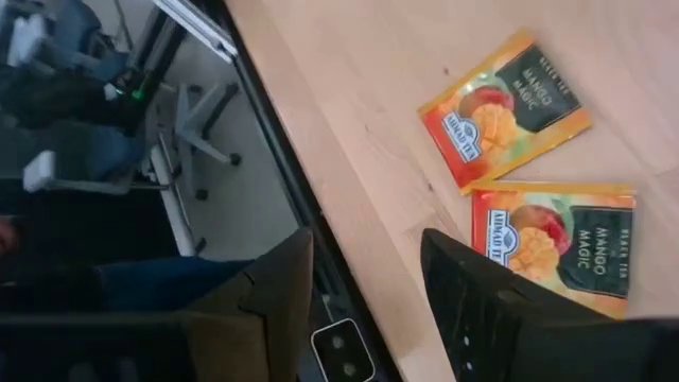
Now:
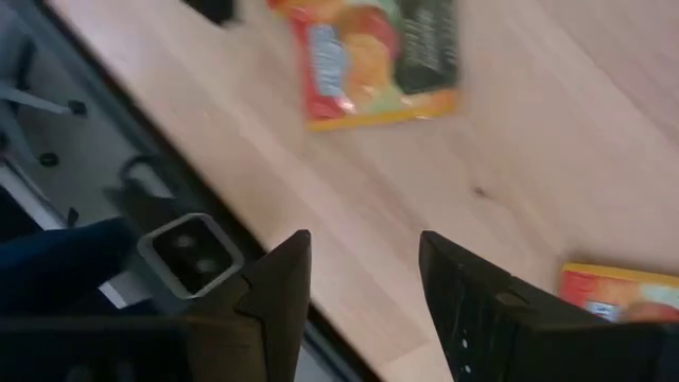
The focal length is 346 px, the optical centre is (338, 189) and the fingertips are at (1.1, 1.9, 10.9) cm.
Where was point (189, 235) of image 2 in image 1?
[340, 337]
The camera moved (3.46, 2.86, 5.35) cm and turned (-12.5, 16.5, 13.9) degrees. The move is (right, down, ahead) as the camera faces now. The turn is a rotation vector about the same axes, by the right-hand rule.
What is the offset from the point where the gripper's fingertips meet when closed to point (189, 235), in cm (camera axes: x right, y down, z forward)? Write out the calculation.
Same point in image 1: (340, 337)
Lens distortion: small
Corrected for the turn = (340, 337) rotated by (12.5, -16.5, -13.9) degrees = (268, 264)
Disparity in x = 268 - 189 = 79 px
Pixels from centre = 268 - 338 = -70 px
Depth = (focal length * move right - pixels from centre * move ahead) / disparity = (346 * 3.46 - (-70) * 5.35) / 79 = (1197.16 - (-374.5)) / 79 = 1571.66 / 79 = 19.9 cm
Right of the camera = (x - centre x) * depth / focal length = (189 - 338) * 19.9 / 346 = -8.6 cm
Down from the camera = (y - centre y) * depth / focal length = (235 - 189) * 19.9 / 346 = 2.6 cm
Offset = (right, down, depth) - fingertips = (-8.6, 2.6, 19.9) - (1.1, 1.9, 10.9) = (-9.7, 0.7, 9.0) cm
Between the fingers? no
